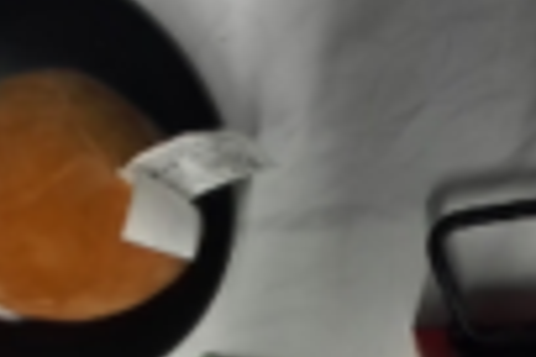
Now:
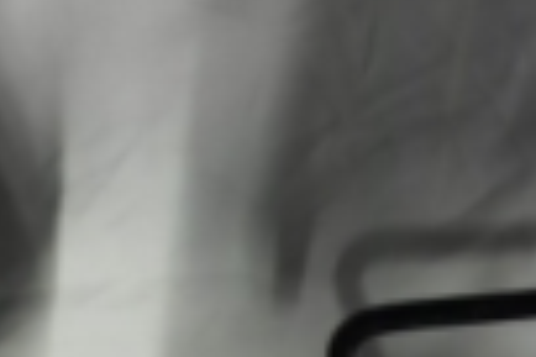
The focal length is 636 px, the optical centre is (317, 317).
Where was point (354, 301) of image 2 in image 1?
[441, 214]
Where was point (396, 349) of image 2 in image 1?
[470, 246]
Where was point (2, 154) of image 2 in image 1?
hidden
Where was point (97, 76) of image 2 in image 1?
[281, 81]
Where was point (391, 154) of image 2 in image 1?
[462, 119]
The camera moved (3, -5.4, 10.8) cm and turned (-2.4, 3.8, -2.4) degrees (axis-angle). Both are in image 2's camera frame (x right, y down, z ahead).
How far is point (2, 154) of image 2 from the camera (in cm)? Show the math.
In image 1: hidden, so can't triangulate
Estimated depth ≈ 18.2 cm
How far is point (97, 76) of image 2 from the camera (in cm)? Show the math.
In image 1: (281, 81)
Lens distortion: small
Without the rotation = (281, 81) rotated by (2.4, -3.8, 2.4) degrees = (248, 47)
Shift in x = 248 − 97 = 151 px
Pixels from centre = 248 − 317 = -69 px
Depth = (focal length × move right − pixels from centre × move ahead) / shift = (636 × 3 − (-69) × 10.8) / 151 = (1908 − (-745.2)) / 151 = 2653.2 / 151 = 17.6 cm
